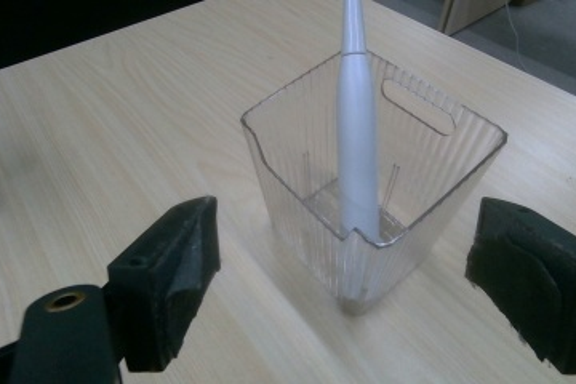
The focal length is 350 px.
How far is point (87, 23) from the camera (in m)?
0.514
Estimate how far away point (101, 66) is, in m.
0.398
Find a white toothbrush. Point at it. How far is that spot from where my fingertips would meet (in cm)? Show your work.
Where the fingertips would meet: at (340, 212), depth ≈ 11.2 cm
White toothbrush: at (357, 144), depth ≈ 20.0 cm
Ahead = object depth − fingertip depth = 20.0 − 11.2 = 8.8 cm
Right of the fingertips ≈ 1.7 cm
Down from the fingertips ≈ -3.4 cm
Total distance = √(ahead² + right² + down²) = √(8.8² + 1.7² + (-3.4)²) = 9.6 cm
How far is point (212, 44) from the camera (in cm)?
42.5
